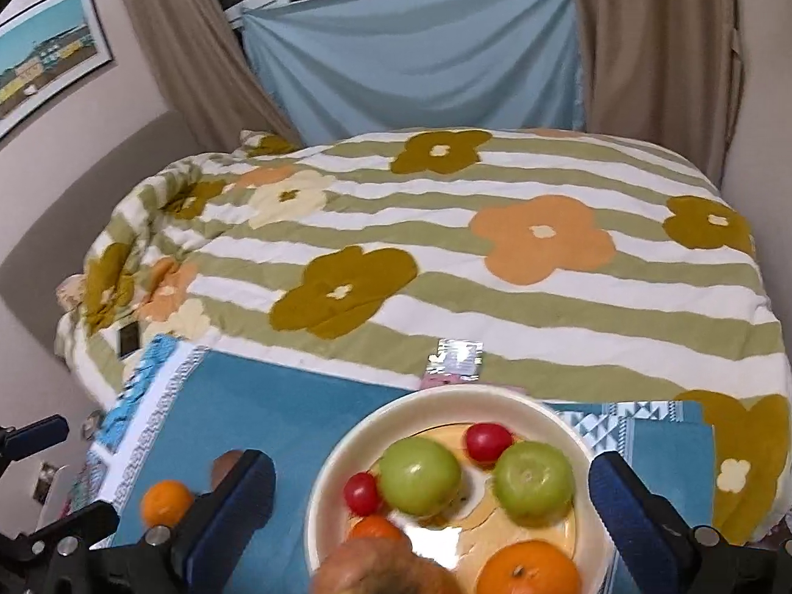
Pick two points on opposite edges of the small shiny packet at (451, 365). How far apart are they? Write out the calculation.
Actual size ≈ 7.8 cm
Edges: (428, 364), (480, 368)
Size in the image = √((480 − 428)² + (368 − 364)²) = 52 px
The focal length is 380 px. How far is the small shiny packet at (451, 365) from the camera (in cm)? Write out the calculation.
Depth = focal length × actual size / size in the image = 380 × 7.8 / 52 = 57.0 cm
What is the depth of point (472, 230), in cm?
72.3
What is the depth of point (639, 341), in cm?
50.4
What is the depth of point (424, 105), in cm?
122.5
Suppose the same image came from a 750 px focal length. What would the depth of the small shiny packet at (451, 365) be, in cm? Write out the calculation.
Depth = focal length × actual size / size in the image = 750 × 7.8 / 52 = 112.5 cm
